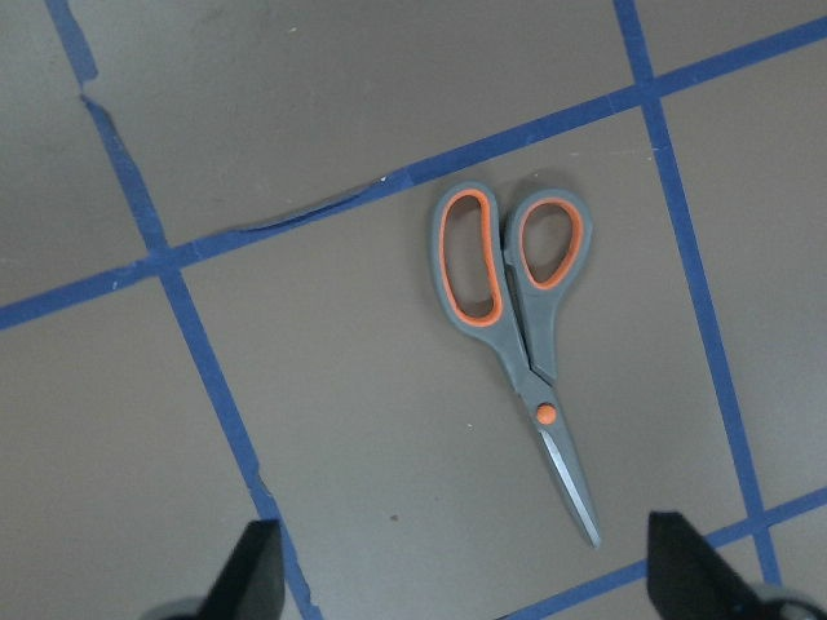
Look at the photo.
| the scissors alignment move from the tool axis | 3.8 centimetres to the right, 3.1 centimetres up. |
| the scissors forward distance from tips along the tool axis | 13.3 centimetres. |
